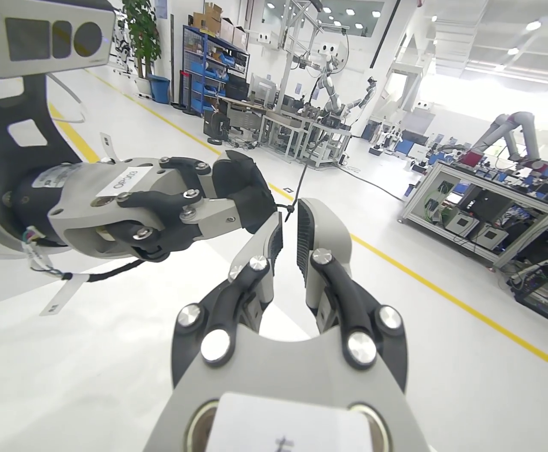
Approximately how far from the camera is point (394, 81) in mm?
5536

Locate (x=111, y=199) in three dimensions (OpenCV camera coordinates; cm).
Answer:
(-10.6, -0.7, 11.3)

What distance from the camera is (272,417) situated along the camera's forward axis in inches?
1.80

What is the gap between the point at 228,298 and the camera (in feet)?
0.246

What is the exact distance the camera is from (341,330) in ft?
0.211

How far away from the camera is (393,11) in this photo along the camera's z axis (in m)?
4.654

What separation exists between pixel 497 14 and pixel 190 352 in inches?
259.43

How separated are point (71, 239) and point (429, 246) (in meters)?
3.027

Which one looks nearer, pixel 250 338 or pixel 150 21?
pixel 250 338

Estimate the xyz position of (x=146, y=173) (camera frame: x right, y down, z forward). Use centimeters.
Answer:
(-10.1, -2.7, 13.3)

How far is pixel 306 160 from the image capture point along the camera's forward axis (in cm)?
412.1

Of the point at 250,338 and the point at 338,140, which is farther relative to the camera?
the point at 338,140

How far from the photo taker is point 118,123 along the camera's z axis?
9.583 ft

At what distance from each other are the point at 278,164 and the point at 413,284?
272.2 centimetres

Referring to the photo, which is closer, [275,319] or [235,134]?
[275,319]

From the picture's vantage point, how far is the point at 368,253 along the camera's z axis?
1.962 metres

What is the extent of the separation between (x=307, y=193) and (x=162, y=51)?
4.692 meters

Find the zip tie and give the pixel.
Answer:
(290, 210)
